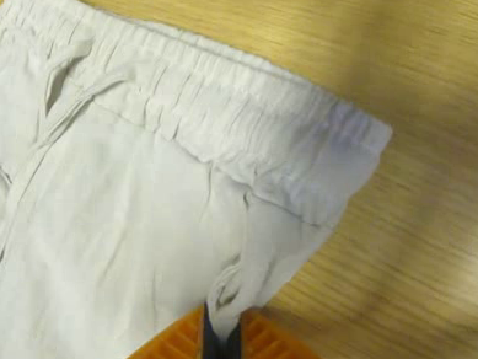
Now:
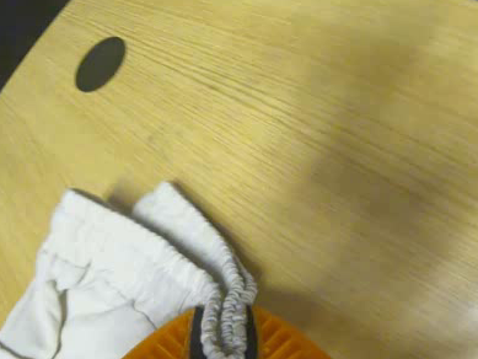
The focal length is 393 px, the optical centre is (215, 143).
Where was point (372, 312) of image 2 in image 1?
[132, 1]
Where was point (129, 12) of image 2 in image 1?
out of view
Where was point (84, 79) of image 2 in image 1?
out of view
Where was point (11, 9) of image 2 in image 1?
out of view
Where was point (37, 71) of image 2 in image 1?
out of view
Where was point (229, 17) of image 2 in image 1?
out of view
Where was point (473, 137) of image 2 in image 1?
out of view
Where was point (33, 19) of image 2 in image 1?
out of view
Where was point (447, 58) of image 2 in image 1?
out of view
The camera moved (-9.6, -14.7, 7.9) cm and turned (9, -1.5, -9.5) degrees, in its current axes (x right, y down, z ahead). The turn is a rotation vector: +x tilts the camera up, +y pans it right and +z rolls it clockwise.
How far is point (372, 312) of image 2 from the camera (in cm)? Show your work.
In image 1: (132, 1)
Lens distortion: too large to triangulate
Depth by eye ≈ 14.4 cm
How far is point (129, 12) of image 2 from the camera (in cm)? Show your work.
In image 1: out of view, so can't triangulate
Depth by eye ≈ 33.5 cm
